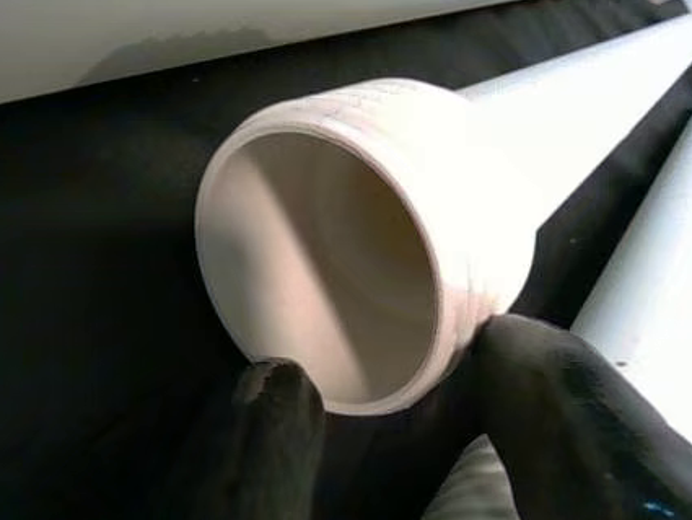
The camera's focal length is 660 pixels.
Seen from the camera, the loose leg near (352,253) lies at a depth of 12 centimetres.
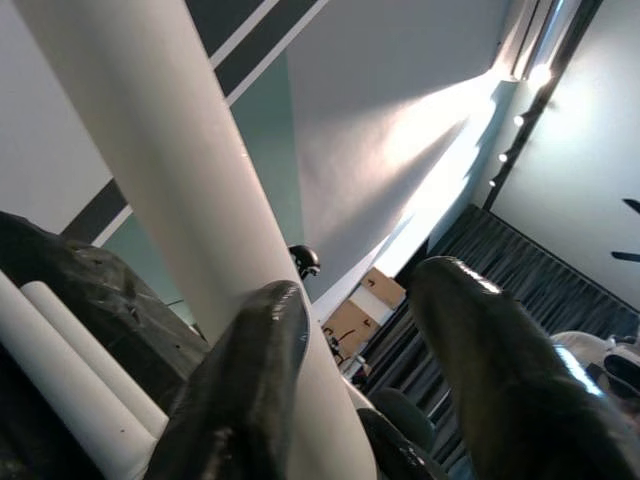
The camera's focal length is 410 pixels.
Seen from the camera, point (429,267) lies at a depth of 10 centimetres.
